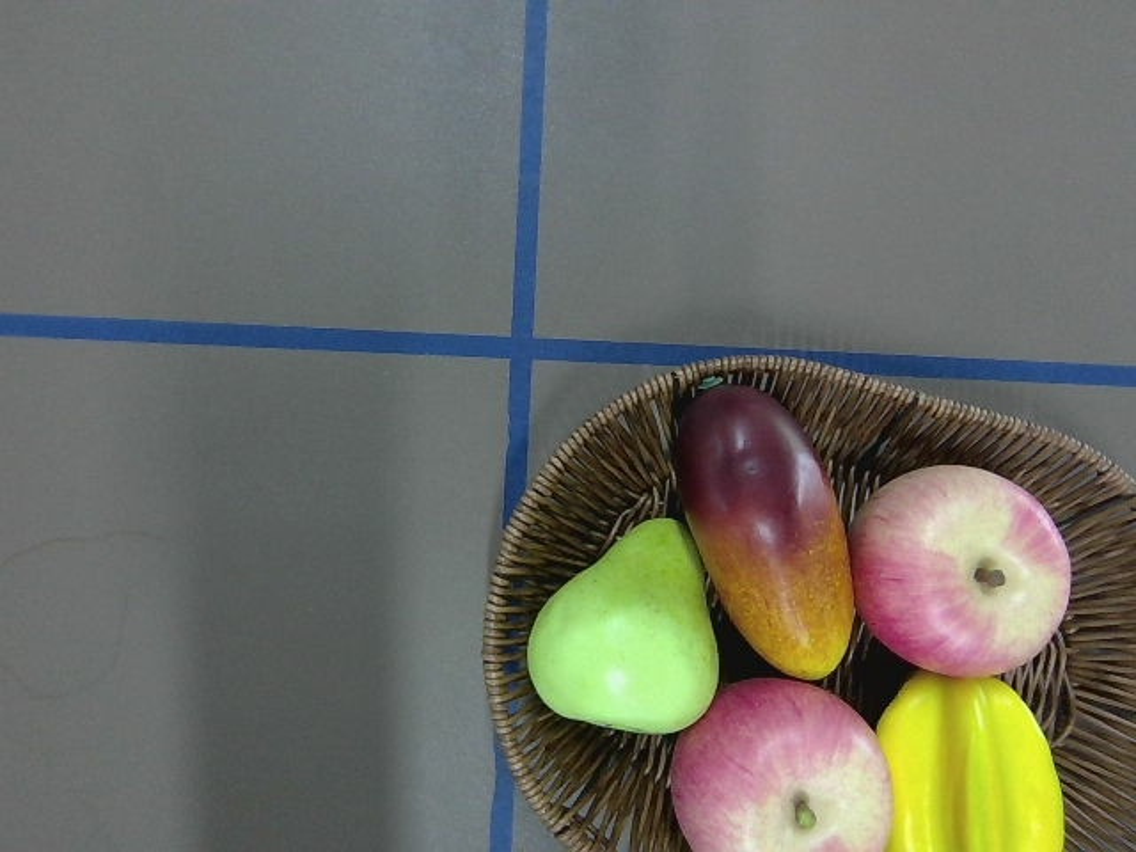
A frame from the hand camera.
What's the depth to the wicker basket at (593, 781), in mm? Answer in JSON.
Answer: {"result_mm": 349}
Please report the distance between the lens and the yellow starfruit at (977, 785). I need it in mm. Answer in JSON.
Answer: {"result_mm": 316}
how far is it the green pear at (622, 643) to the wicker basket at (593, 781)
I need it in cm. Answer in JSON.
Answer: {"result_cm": 8.2}
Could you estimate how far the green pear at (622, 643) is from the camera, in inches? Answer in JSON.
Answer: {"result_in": 12.1}
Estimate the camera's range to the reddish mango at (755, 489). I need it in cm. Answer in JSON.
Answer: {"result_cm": 30.9}
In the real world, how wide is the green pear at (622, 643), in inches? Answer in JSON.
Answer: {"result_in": 2.8}
